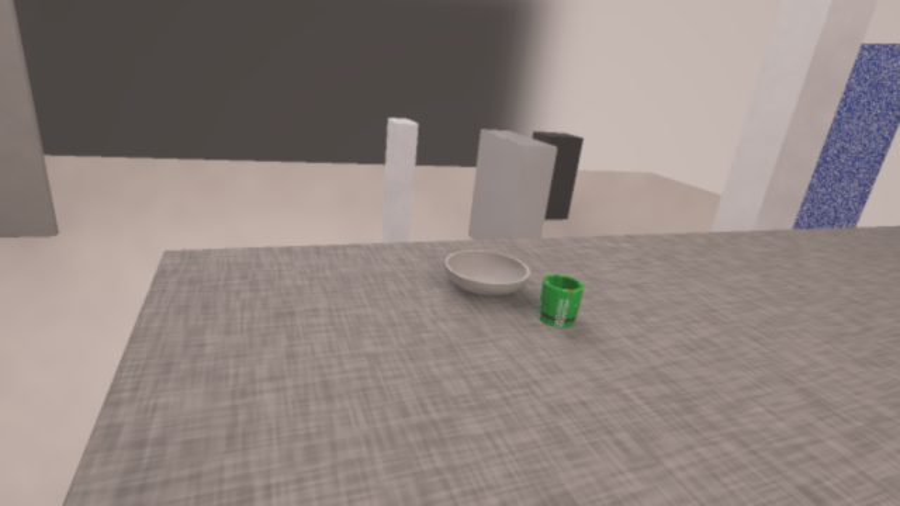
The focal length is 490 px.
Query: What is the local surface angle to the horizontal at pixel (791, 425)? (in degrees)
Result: 0
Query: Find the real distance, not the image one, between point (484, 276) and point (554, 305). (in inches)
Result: 5
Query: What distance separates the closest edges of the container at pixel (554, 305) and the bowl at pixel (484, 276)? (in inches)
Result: 1
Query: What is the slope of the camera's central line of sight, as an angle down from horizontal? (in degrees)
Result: 21
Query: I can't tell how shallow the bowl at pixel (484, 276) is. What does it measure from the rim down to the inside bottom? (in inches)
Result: 1
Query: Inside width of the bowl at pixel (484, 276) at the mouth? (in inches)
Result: 4
